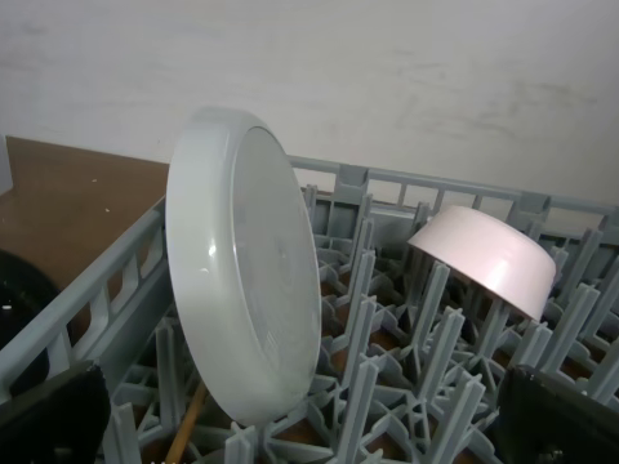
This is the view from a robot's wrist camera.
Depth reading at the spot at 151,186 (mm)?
580 millimeters
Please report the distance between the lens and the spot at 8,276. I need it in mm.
366 millimeters
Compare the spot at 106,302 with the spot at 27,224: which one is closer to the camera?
The spot at 106,302
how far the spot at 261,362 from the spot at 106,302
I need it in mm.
121 millimeters
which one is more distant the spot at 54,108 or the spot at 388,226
The spot at 54,108
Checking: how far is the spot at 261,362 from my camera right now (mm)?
184 millimeters
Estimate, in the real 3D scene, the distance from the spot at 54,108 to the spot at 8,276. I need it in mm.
385 millimeters
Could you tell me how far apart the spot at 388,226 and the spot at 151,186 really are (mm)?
335 millimeters
